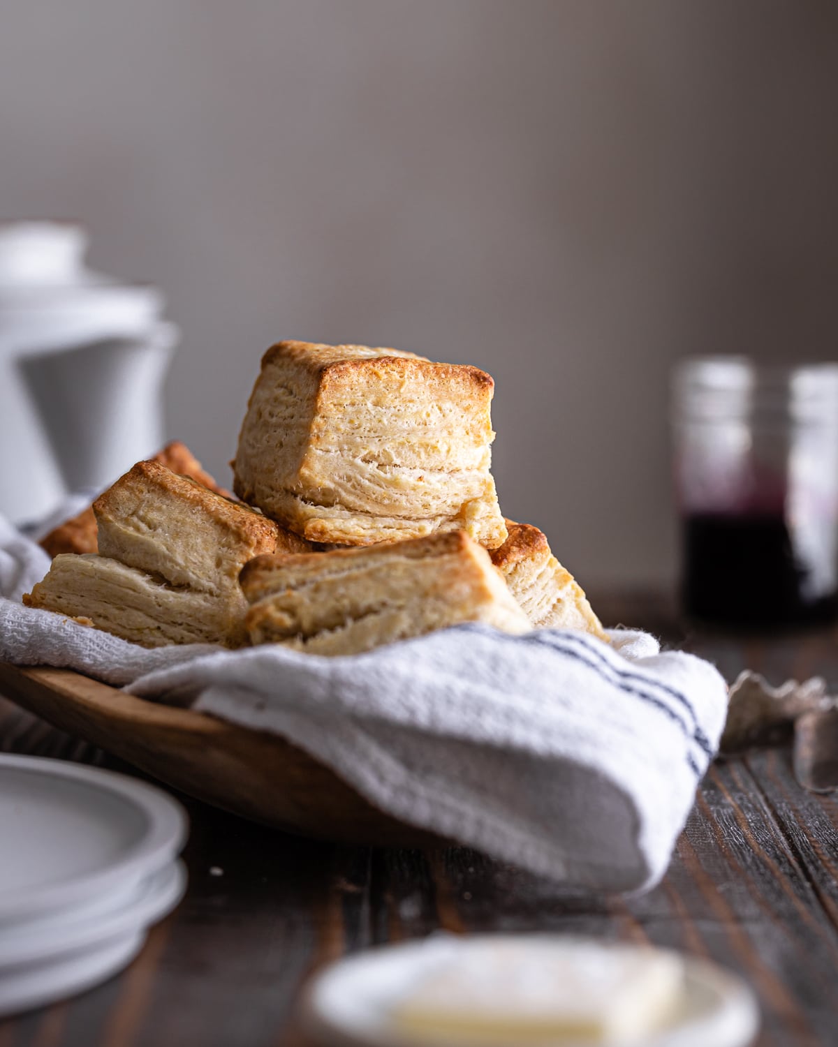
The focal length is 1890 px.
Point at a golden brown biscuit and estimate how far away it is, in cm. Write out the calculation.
Position in the image: (375, 594)
Edge pixels: (249, 602), (505, 585)
Apparent size = √((505 − 249)² + (602 − 585)²) = 257 px
Physical size ≈ 6.3 cm
Distance = focal length × physical size ÷ apparent size = 1890 × 6.3 ÷ 257 = 46.3 cm
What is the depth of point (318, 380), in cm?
52.0
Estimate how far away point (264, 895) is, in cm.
45.3
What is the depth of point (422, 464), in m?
0.527
